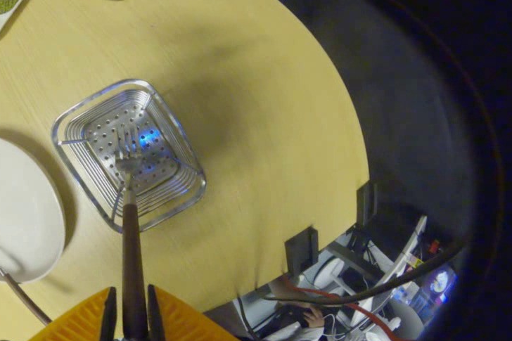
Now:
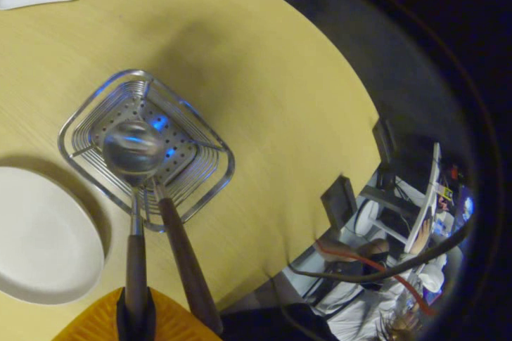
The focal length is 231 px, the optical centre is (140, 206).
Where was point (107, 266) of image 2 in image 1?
[65, 256]
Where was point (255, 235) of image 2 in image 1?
[209, 261]
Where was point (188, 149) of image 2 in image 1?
[170, 166]
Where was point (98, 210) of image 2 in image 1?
[70, 200]
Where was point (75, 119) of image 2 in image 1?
[75, 110]
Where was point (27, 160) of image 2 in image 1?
[18, 137]
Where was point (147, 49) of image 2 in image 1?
[163, 63]
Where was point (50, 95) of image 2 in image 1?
[61, 83]
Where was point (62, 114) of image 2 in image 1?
[65, 103]
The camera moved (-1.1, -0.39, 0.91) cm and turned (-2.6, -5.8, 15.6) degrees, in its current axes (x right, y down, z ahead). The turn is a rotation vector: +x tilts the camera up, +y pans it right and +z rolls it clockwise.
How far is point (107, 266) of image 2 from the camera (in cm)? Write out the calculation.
Same point in image 1: (65, 256)
Lens distortion: too large to triangulate
Depth ≈ 27.9 cm
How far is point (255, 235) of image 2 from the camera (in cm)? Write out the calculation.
Same point in image 1: (209, 261)
Lens distortion: too large to triangulate
Depth ≈ 27.1 cm
